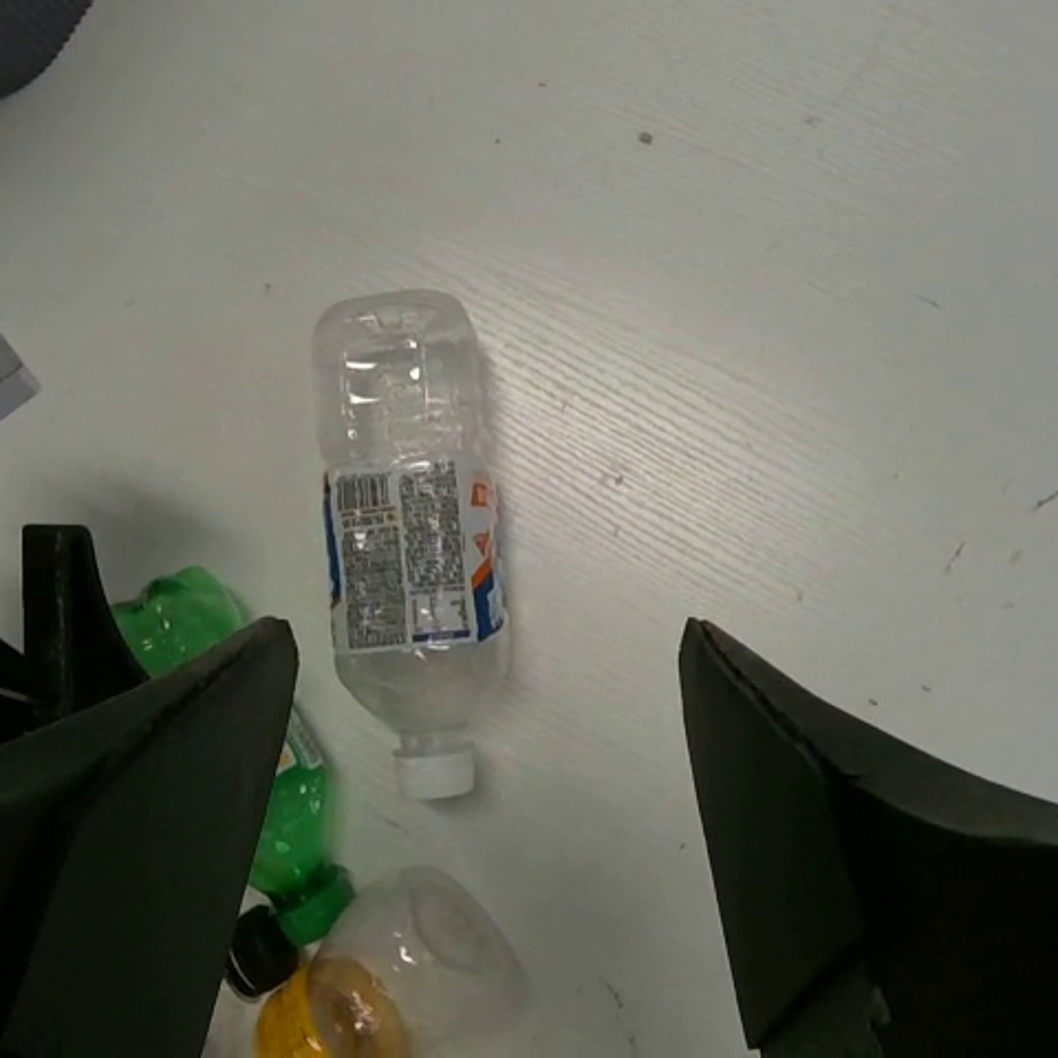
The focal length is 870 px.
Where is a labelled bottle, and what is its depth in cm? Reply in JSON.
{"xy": [397, 358], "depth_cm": 33.0}
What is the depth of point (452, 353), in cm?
33.3
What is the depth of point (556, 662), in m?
0.372
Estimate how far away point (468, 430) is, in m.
0.340
